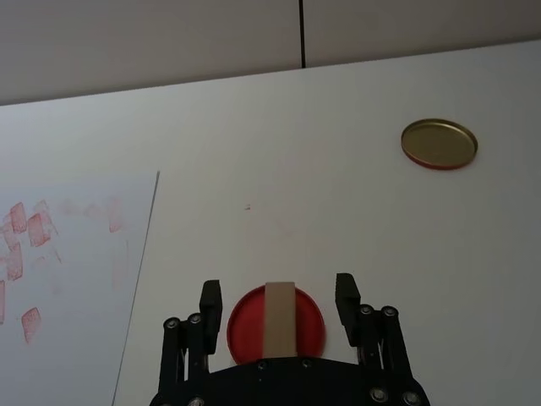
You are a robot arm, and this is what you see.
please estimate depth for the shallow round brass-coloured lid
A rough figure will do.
30 cm.

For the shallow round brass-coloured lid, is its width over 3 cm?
Yes.

